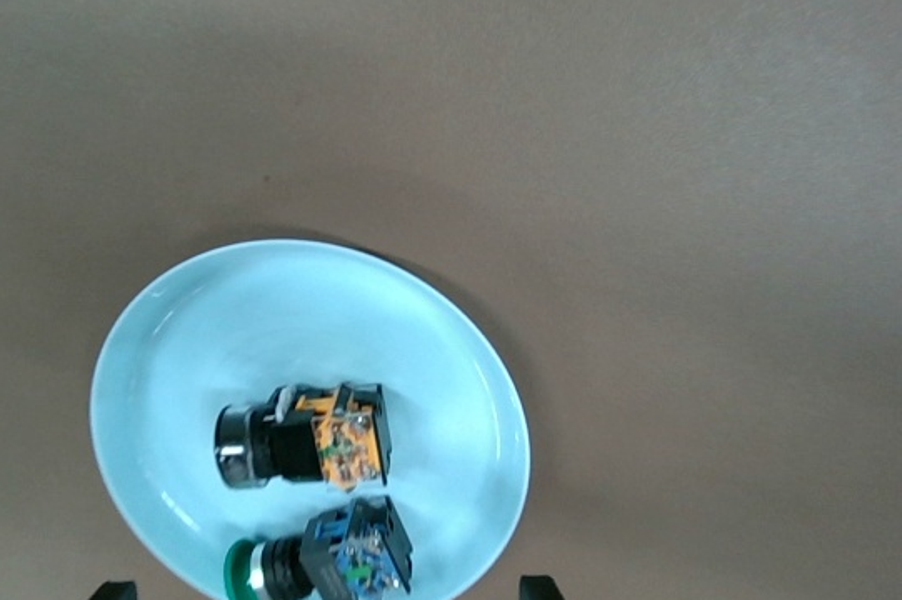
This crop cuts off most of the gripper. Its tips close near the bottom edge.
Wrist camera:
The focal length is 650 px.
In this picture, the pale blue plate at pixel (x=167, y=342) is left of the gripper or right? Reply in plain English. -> Left.
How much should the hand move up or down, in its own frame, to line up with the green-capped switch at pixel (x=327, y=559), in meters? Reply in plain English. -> The TCP, moving up or down in the gripper frame to center on the green-capped switch at pixel (x=327, y=559), needs to go 0.036 m down.
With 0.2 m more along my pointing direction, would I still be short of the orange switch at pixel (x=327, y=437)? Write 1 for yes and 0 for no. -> 0
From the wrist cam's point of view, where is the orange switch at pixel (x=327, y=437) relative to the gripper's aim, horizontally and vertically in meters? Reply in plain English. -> Move the gripper 0.008 m to the left and 0.020 m up.
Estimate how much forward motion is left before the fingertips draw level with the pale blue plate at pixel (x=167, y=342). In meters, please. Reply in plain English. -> About 0.115 m along the axis.
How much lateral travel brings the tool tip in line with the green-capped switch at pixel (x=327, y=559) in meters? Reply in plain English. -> That's 0.009 m to the left.
